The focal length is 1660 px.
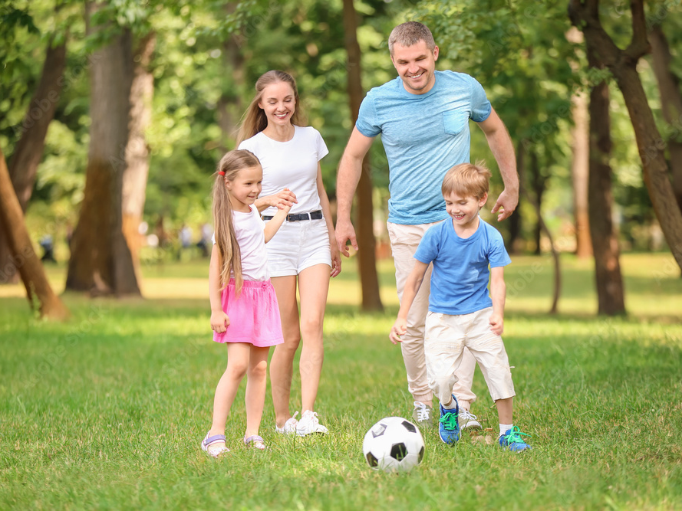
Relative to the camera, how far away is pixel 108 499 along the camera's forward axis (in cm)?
799

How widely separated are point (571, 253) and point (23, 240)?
2257 inches

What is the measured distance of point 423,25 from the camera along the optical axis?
33.8 ft

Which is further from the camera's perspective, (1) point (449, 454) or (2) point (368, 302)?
(2) point (368, 302)

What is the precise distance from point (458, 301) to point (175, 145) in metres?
56.0

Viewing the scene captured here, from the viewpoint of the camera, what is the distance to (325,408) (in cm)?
1270

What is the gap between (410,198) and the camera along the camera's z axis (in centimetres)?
1075

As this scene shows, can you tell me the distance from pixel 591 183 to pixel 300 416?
17991 mm

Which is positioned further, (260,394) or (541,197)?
(541,197)

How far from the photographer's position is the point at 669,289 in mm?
43366

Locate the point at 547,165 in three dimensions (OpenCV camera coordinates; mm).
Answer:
(7176, -3148, 57691)

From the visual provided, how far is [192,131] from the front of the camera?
203ft

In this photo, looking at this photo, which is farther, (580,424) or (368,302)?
(368,302)

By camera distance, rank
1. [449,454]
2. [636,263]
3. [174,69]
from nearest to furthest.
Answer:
[449,454]
[174,69]
[636,263]

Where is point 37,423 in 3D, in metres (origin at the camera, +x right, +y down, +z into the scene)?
(-2.20, 1.21, 12.02)

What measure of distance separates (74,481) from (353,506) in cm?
203

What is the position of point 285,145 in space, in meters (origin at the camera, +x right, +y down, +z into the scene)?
(-0.36, -0.72, 10.89)

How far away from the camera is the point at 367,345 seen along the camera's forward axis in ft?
67.9

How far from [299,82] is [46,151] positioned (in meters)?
26.9

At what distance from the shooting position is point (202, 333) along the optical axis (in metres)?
23.1

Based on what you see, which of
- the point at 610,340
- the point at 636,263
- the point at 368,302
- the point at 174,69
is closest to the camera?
the point at 610,340

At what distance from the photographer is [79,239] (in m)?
36.6

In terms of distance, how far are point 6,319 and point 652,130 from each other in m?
11.8
